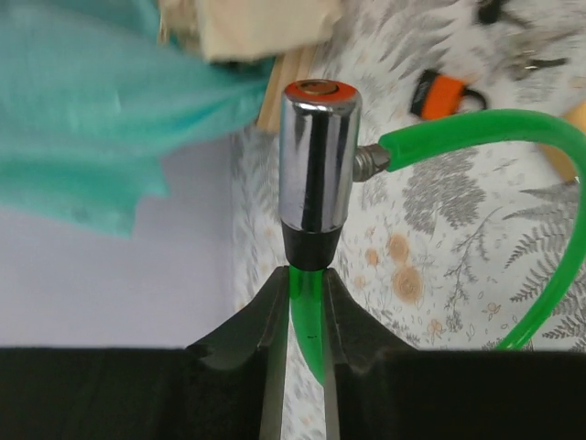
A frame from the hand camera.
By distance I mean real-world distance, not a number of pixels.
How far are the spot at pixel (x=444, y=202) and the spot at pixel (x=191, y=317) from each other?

About 19.1in

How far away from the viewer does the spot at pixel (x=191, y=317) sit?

About 27.2in

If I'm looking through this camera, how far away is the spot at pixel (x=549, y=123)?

About 6.0in

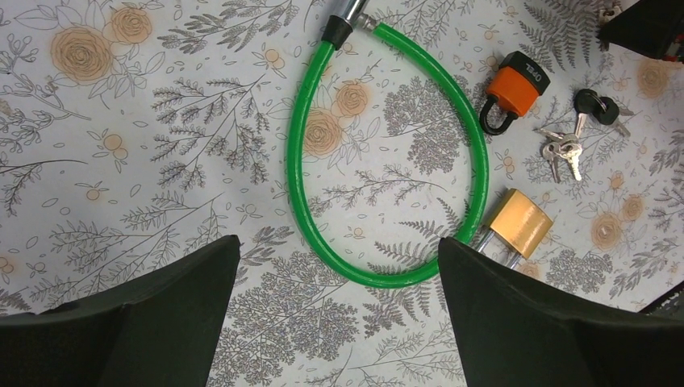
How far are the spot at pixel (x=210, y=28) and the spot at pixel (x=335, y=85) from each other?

About 4.2in

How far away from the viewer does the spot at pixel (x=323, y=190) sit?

About 11.7in

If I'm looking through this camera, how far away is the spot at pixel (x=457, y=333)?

About 4.9in

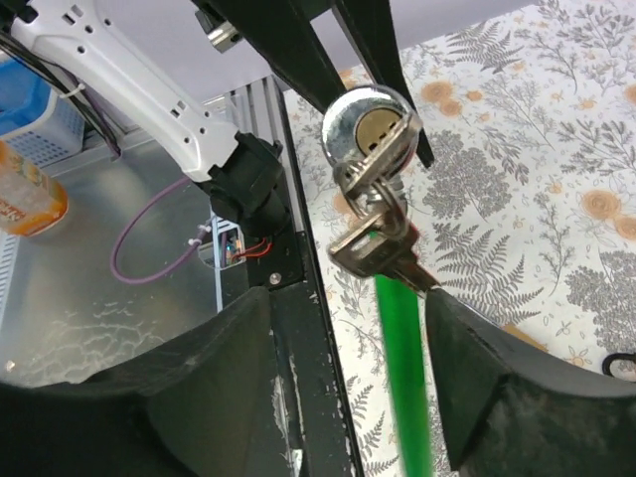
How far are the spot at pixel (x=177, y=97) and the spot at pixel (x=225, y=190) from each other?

About 4.0in

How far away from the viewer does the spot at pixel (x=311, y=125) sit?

About 26.2in

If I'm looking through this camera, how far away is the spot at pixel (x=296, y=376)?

About 18.7in

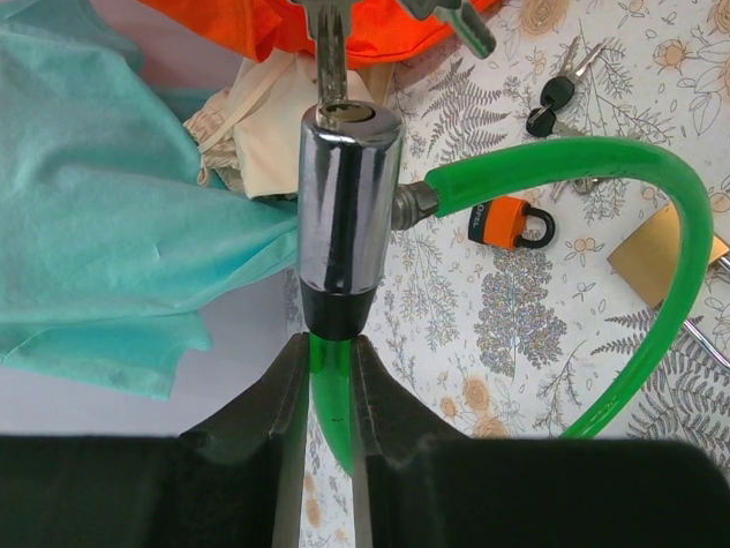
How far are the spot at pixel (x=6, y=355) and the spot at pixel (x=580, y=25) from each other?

About 20.8in

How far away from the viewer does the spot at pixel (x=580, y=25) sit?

About 15.2in

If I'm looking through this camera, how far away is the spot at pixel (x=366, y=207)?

About 4.1in

